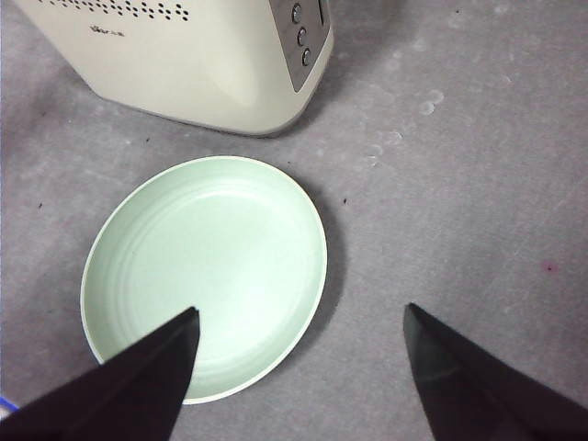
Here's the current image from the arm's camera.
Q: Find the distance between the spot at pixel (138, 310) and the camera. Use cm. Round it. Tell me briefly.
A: The depth of the spot at pixel (138, 310) is 34 centimeters.
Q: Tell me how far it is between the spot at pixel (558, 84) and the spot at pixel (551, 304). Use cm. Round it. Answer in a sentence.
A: Measured in 3D, the distance from the spot at pixel (558, 84) to the spot at pixel (551, 304) is 20 centimeters.
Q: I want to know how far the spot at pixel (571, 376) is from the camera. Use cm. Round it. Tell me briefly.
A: The spot at pixel (571, 376) sits 27 centimeters from the camera.
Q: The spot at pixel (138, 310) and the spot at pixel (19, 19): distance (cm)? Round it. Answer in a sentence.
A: In the real scene, the spot at pixel (138, 310) and the spot at pixel (19, 19) are separated by 48 centimeters, point to point.
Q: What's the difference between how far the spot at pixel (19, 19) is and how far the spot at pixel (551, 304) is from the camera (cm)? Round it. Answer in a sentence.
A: Relative to the spot at pixel (551, 304), the spot at pixel (19, 19) is further back by 27 centimeters.
